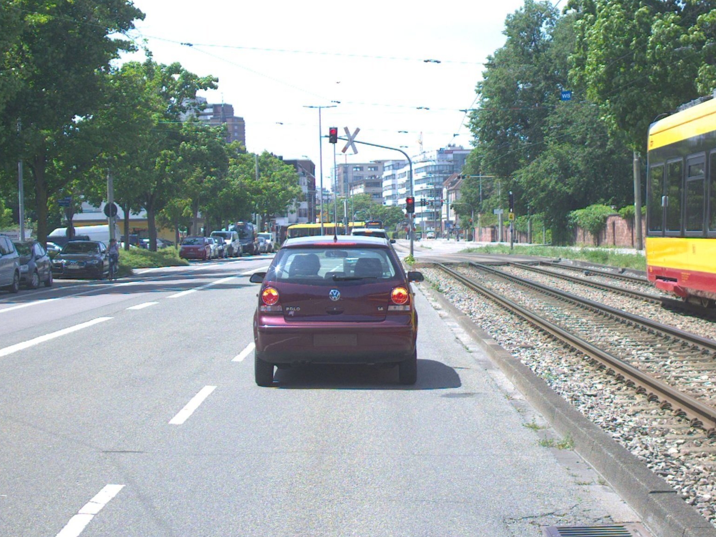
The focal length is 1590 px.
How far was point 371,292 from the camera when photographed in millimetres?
14880

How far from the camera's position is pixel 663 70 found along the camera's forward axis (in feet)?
208

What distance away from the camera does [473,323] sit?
2507 centimetres

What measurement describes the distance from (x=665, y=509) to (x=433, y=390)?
7.11 m

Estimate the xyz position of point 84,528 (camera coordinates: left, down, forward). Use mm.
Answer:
(1404, 1326, 8157)

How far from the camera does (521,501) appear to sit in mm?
9109

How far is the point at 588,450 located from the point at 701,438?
3.58 ft

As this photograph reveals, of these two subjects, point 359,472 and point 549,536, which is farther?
point 359,472

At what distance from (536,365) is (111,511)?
904cm

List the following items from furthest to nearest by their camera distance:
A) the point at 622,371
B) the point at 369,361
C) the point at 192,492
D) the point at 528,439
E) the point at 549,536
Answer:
the point at 622,371, the point at 369,361, the point at 528,439, the point at 192,492, the point at 549,536

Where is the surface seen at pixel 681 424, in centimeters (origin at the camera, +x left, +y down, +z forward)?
(-254, 122, 1248)

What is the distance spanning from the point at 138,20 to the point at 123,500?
1886 inches

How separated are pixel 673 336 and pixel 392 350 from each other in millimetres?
8395

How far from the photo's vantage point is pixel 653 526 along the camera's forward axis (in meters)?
8.43

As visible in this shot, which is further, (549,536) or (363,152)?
(363,152)

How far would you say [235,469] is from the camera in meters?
10.5

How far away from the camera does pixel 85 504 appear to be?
29.5 ft

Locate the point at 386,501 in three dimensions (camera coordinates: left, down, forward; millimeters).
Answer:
(-161, 1323, 9074)

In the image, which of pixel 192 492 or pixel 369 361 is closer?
pixel 192 492

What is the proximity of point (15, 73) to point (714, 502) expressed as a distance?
47.1m

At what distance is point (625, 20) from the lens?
206 feet

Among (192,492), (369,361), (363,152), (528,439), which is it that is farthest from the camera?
(363,152)

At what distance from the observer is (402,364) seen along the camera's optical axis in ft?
48.7
